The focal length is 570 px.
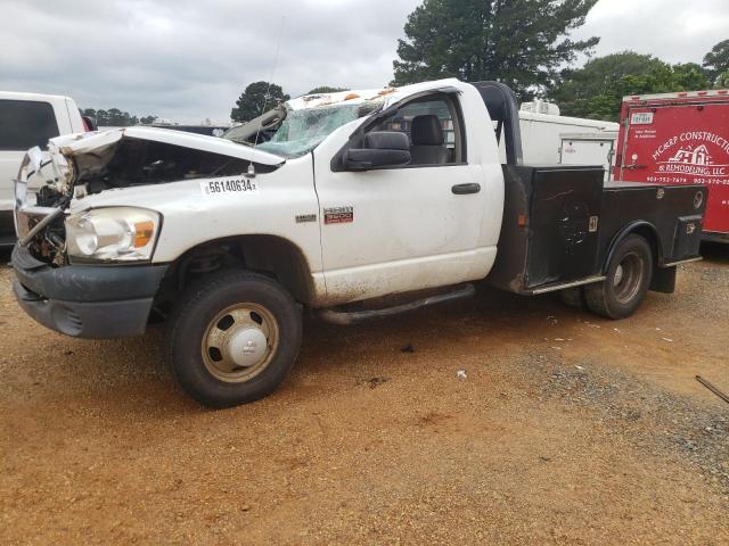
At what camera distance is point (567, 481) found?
2.80m

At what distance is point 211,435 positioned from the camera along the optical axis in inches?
125

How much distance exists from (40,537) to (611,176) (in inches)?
433

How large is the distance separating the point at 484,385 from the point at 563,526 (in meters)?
1.47

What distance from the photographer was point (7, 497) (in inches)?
102

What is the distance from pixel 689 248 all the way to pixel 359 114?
4102 millimetres

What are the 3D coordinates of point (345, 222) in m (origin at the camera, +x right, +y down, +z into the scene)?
(-0.12, -0.33, 3.67)

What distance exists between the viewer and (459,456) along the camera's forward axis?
2994 millimetres

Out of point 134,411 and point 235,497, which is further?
point 134,411

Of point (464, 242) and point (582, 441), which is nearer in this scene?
point (582, 441)

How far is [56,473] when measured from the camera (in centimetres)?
279

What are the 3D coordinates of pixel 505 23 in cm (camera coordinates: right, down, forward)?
(776, -1379, 3136)

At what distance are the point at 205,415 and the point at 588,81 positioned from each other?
1410 inches

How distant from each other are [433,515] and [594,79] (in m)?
38.1

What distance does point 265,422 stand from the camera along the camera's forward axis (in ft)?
10.9

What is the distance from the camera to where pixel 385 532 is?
2398 mm

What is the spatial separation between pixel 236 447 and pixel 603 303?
378 centimetres

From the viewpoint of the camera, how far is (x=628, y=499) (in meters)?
2.66

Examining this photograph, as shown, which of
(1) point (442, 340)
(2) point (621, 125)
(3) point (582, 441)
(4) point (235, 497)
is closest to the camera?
(4) point (235, 497)

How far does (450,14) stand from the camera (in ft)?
107

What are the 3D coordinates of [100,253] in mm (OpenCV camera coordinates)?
(-1384, -105, 2984)

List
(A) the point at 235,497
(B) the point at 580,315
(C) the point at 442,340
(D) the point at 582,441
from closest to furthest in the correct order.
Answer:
(A) the point at 235,497 → (D) the point at 582,441 → (C) the point at 442,340 → (B) the point at 580,315

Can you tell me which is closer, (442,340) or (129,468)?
(129,468)
